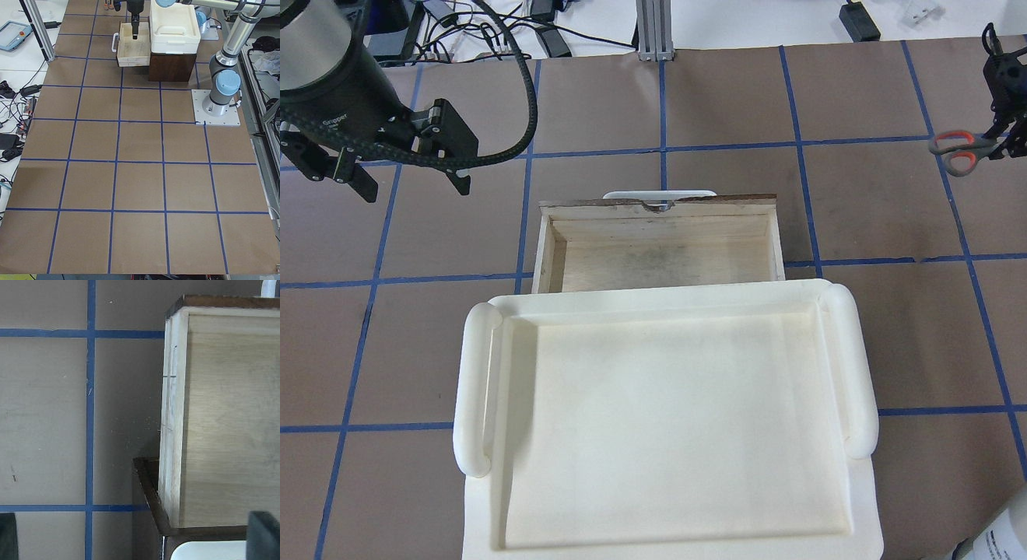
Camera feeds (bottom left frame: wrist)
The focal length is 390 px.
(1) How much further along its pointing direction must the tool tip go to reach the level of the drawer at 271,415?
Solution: 23.9 centimetres
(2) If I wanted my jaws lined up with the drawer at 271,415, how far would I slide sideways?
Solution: right: 15.2 centimetres
